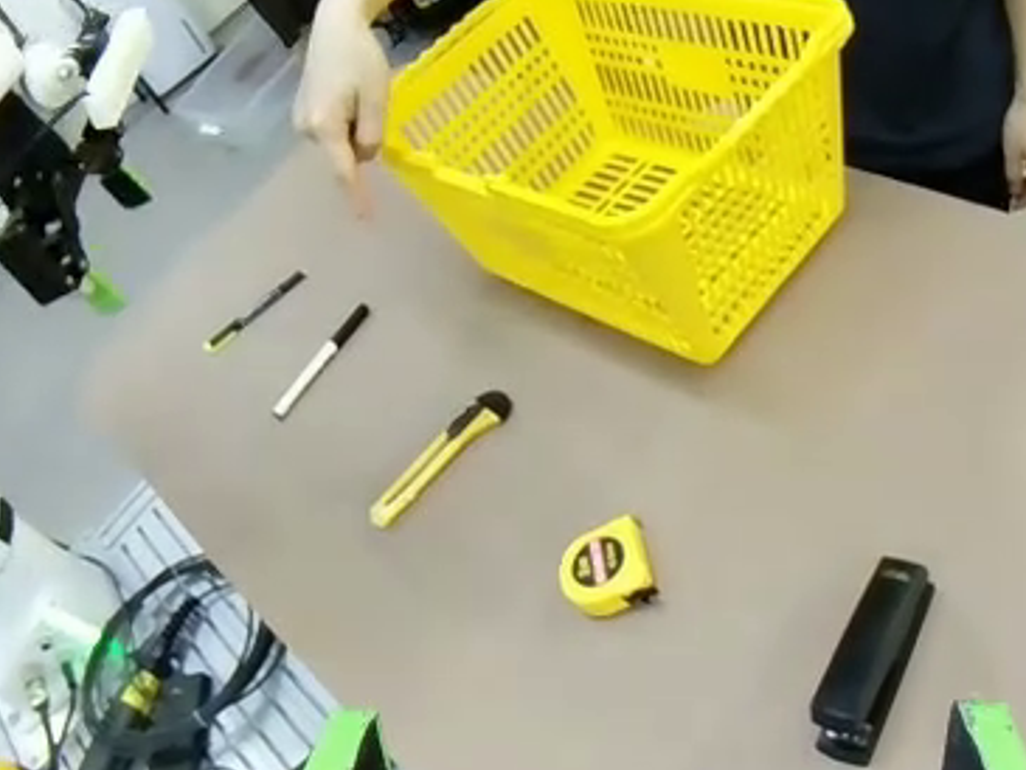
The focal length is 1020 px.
Prompt: Along the camera's left-right direction, which way would the black stapler @ <861, 681> have to move to get farther from the tape measure @ <605, 574>: left or right?
Response: right

Prompt: If the centre marker had to be moved to sit on the black stapler @ <861, 681>, should the marker go right or left?
Response: right

